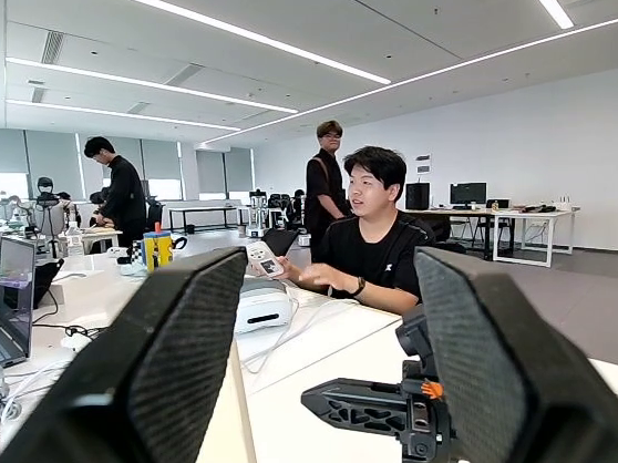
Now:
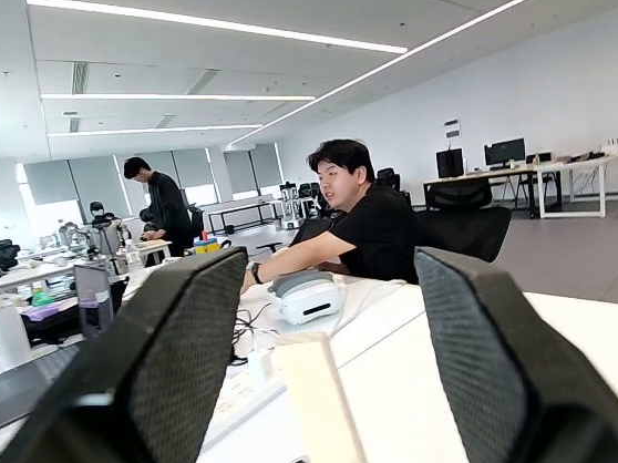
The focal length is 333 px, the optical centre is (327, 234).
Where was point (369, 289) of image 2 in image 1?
[320, 305]
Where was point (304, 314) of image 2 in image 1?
[248, 322]
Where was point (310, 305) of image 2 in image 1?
[257, 313]
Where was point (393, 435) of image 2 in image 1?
[319, 460]
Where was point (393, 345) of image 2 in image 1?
[336, 364]
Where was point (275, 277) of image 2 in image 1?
hidden
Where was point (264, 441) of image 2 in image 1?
hidden
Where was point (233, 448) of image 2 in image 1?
hidden
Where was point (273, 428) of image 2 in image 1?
hidden
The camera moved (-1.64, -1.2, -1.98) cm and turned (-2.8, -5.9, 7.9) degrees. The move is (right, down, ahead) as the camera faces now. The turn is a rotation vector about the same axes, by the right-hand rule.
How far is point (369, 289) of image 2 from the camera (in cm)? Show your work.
In image 1: (320, 305)
Lens distortion: small
With the camera's turn undone = (320, 305) rotated by (2.8, 5.9, -7.9) degrees = (363, 286)
Disparity in x = 363 - 369 = -6 px, too small to triangulate
Estimated depth ~ 97.8 cm
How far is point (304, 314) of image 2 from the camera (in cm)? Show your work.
In image 1: (248, 322)
Lens distortion: small
With the camera's turn undone = (248, 322) rotated by (2.8, 5.9, -7.9) degrees = (295, 311)
Disparity in x = 295 - 304 = -9 px, too small to triangulate
Estimated depth ~ 80.5 cm
